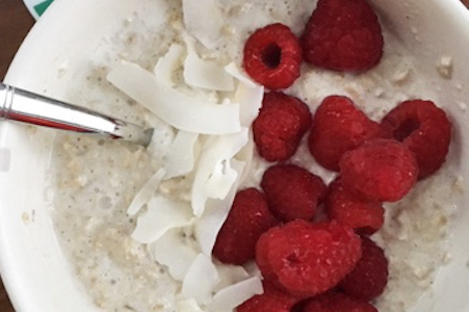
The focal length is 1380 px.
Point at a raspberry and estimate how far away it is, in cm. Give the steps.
Position in the image: (308, 255)
Endpoints: (256, 259), (360, 252)
Apparent size = √((360 − 256)² + (259 − 252)²) = 104 px
Real size ≈ 3.2 cm
Distance = focal length × real size ÷ apparent size = 1380 × 3.2 ÷ 104 = 42.5 cm
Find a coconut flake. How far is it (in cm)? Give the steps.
Position in the image: (174, 102)
Endpoints: (108, 73), (237, 130)
Apparent size = √((237 − 108)² + (130 − 73)²) = 141 px
Real size ≈ 4.5 cm
Distance = focal length × real size ÷ apparent size = 1380 × 4.5 ÷ 141 = 44.0 cm
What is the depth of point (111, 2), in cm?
44.1
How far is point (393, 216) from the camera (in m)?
0.46
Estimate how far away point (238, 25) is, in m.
0.46
